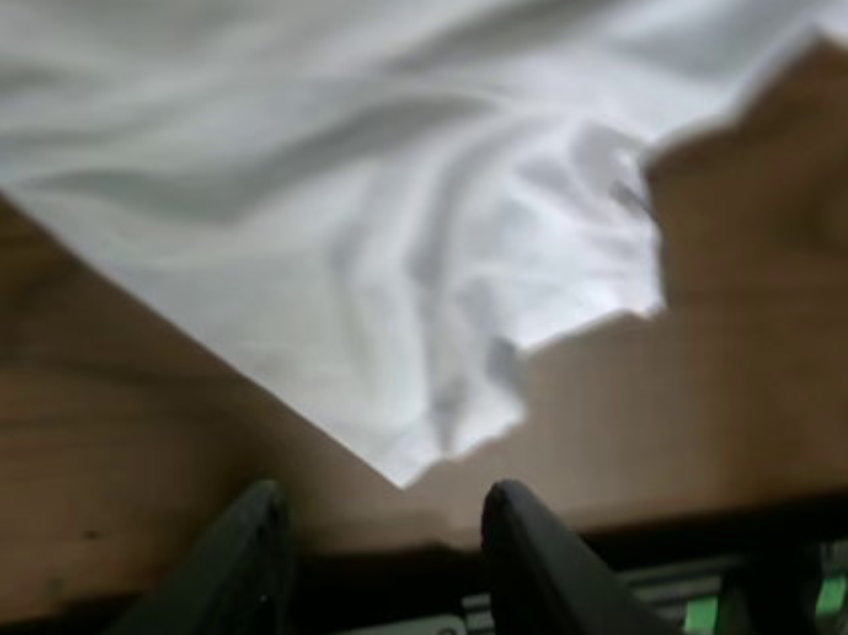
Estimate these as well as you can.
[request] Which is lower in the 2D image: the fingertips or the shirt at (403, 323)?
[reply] the fingertips
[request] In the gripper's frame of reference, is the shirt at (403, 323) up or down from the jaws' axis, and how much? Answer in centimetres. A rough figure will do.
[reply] down: 5
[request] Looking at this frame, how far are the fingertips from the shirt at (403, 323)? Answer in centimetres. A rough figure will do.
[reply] 15
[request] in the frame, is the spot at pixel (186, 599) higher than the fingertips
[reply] no
